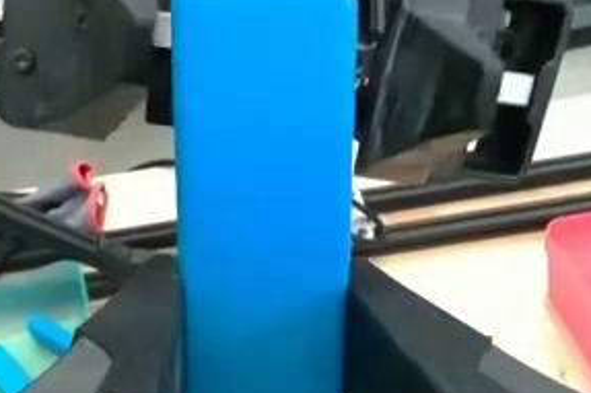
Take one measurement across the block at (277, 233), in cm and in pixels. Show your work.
Real size ≈ 2.4 cm
Opposite edges: (178, 233), (353, 233)
Apparent size = 353 − 178 = 175 px
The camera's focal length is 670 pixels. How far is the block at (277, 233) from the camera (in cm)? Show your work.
Distance = focal length × real size ÷ apparent size = 670 × 2.4 ÷ 175 = 9.2 cm
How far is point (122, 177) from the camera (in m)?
0.77
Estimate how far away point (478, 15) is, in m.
0.17
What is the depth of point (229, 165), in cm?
8.9
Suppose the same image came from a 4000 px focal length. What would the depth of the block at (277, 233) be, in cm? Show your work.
Distance = focal length × real size ÷ apparent size = 4000 × 2.4 ÷ 175 = 54.9 cm
